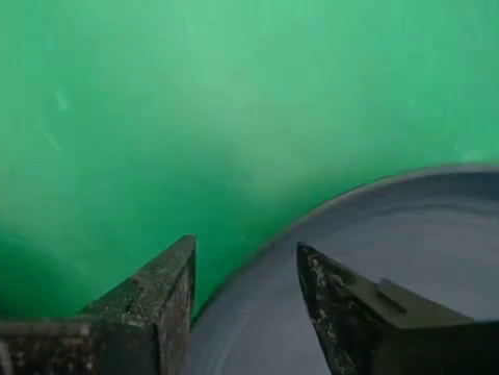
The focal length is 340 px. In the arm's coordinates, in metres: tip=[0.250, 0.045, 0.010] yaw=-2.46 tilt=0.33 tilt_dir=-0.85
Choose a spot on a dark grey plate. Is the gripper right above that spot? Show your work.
Dark grey plate: at (435, 229)
Going straight down, the gripper lands at: (240, 241)
Offset right in the image ≈ 0.070 m
Offset up in the image ≈ 0.004 m
Image right, in the arm's axes = (cos(yaw), sin(yaw)) = (cos(-2.46), sin(-2.46)) = (-0.777, -0.630)
Image up, in the arm's axes = (-sin(yaw), cos(yaw)) = (0.630, -0.777)
Move = offset right · image right + offset up · image up = 0.070 · (-0.777, -0.630) + 0.004 · (0.630, -0.777) = (-0.052, -0.047) m
New position = tip + move = (0.250, 0.045) + (-0.052, -0.047) = (0.198, -0.002) m
Length of the move = √((-0.052)² + (-0.047)²) = 0.070 m
Lined up (within 0.02 m)? 0.070 ≥ 0.02, so no
